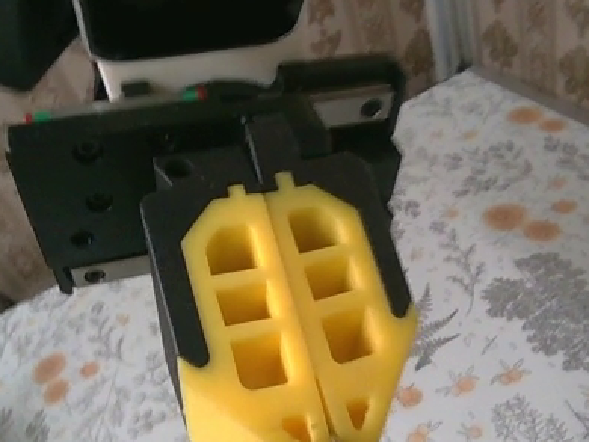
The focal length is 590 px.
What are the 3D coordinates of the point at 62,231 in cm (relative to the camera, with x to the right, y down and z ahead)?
(-5.8, 0.3, 14.7)

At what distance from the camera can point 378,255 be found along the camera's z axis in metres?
0.12

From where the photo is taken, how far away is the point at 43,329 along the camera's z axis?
67.1 cm

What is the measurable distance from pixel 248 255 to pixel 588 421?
37.5cm

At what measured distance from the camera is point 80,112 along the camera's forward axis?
132 millimetres

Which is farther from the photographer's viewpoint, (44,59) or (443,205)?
(443,205)

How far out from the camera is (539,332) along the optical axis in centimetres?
47.1

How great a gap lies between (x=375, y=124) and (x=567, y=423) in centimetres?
33.7

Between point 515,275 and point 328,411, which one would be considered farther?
point 515,275

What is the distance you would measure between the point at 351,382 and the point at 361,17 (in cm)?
77.0

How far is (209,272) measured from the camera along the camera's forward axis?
0.381ft

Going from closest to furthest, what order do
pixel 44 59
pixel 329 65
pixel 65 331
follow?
pixel 329 65
pixel 44 59
pixel 65 331

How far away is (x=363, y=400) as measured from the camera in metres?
0.11

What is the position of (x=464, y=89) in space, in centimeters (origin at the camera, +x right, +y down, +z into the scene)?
(22.3, -17.2, 79.1)

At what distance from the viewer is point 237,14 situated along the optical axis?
0.12 metres

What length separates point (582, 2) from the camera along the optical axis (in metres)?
0.65

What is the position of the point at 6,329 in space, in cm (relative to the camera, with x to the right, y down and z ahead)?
(-34.6, 13.0, 69.3)

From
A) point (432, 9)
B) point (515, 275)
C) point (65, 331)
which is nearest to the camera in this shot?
point (515, 275)

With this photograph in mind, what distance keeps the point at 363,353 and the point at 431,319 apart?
411 mm

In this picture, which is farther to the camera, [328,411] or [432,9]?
[432,9]

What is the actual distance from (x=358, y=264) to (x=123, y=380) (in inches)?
19.87

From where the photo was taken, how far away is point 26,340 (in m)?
0.67

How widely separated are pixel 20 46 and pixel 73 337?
1.700 ft
